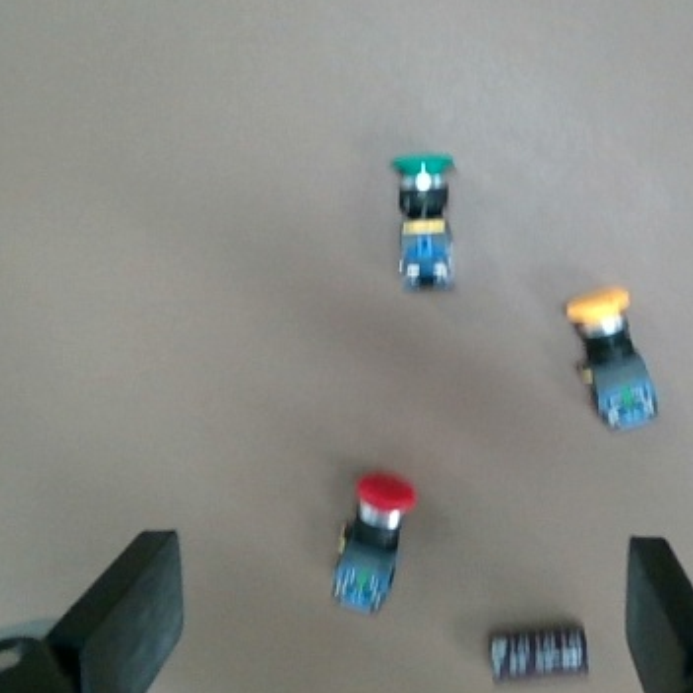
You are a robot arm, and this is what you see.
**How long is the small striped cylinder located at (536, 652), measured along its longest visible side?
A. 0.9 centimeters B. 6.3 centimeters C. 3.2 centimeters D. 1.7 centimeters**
B

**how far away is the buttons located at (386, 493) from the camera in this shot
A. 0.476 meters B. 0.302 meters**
A

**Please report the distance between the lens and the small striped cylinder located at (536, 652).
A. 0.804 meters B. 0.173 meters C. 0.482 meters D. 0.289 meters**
C

